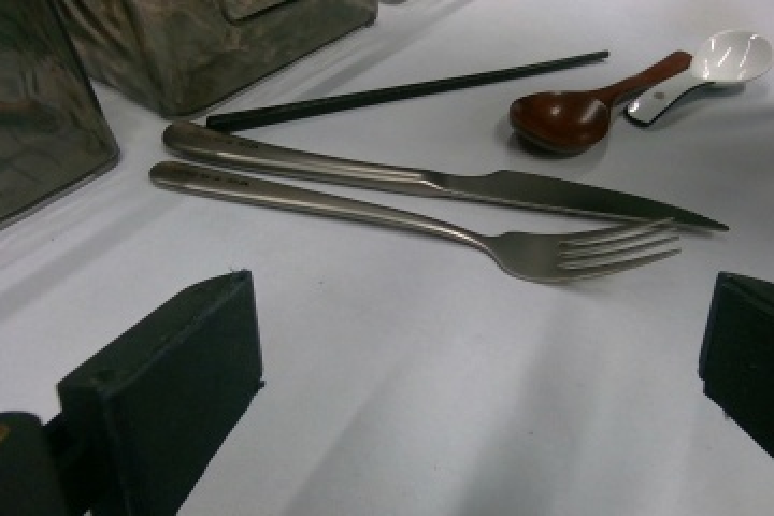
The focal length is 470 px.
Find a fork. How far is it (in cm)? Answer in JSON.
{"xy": [547, 259], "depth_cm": 17.4}
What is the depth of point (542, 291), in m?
0.168
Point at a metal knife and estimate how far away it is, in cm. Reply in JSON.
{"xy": [517, 188], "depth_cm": 19.4}
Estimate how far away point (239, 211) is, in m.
0.172
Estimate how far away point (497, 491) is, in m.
0.123
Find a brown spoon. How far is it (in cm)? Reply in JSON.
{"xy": [560, 119], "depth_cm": 21.7}
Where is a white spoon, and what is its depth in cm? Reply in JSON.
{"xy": [734, 56], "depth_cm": 28.5}
